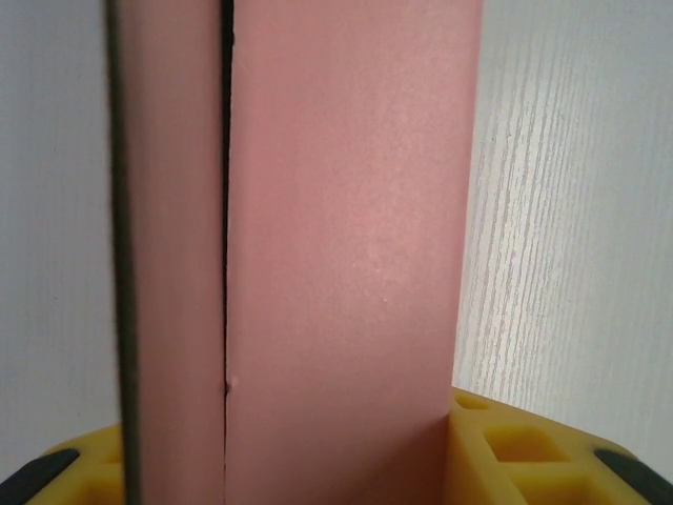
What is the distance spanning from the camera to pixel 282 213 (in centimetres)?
6.3

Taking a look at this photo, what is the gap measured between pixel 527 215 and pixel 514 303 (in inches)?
1.51

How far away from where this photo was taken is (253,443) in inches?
2.58

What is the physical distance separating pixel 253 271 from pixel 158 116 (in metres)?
0.025

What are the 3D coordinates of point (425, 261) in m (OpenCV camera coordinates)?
(0.015, 0.001, 0.068)

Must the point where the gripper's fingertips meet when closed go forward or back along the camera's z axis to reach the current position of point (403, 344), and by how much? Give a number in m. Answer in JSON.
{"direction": "back", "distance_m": 0.025}

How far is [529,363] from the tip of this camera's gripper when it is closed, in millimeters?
122

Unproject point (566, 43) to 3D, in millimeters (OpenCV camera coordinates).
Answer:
(99, -88, 172)

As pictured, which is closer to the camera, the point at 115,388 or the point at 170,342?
the point at 170,342

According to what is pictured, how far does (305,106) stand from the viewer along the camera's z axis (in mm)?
62

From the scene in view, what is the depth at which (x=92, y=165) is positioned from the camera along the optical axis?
0.165 m

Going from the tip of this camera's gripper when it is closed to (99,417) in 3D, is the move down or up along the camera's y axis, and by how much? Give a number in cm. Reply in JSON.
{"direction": "down", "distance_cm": 3.4}

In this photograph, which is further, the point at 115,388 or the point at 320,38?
the point at 115,388

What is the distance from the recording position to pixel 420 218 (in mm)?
67

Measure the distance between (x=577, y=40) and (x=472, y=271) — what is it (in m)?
0.107

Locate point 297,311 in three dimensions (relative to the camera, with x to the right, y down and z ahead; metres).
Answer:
(-0.006, 0.009, 0.065)

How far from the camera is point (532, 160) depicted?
0.174 m

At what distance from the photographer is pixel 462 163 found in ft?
0.220

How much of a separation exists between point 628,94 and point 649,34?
26mm

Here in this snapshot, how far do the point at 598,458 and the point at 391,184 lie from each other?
0.171ft

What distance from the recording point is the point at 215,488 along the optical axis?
6.5 cm

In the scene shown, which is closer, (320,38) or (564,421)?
(320,38)

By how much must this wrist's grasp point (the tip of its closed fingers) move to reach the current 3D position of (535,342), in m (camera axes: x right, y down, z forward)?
(0.087, 0.005, 0.086)

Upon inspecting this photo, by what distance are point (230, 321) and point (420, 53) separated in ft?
0.166

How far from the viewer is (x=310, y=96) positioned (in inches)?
2.44
